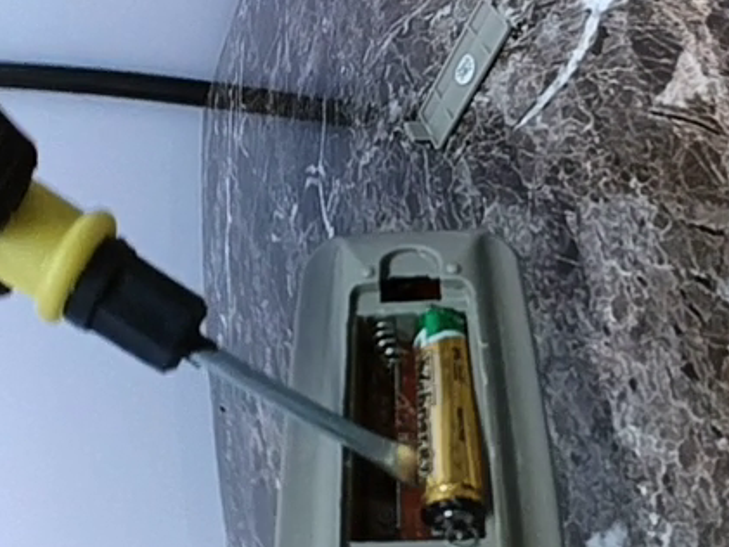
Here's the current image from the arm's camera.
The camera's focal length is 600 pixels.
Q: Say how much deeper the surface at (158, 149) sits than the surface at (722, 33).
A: 68.4 centimetres
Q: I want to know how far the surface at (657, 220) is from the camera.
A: 12.8 centimetres
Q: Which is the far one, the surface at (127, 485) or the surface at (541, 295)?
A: the surface at (127, 485)
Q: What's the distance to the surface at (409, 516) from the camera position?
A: 9.1 centimetres
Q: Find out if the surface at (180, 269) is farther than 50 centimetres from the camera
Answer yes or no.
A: yes
